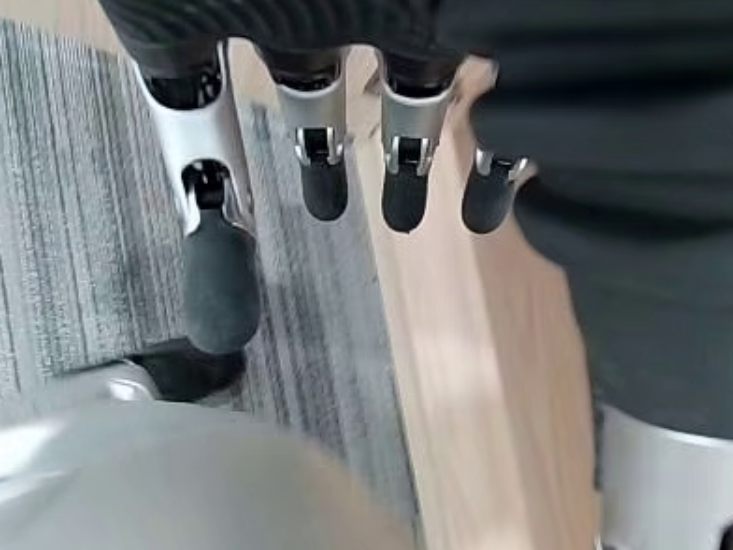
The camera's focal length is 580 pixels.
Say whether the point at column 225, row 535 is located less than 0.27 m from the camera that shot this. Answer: yes
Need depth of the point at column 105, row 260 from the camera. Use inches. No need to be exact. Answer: 24 in
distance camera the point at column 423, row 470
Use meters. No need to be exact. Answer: 0.65 m
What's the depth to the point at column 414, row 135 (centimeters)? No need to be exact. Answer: 17 cm
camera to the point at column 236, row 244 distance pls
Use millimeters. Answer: 125 mm
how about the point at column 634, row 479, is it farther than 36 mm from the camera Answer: yes
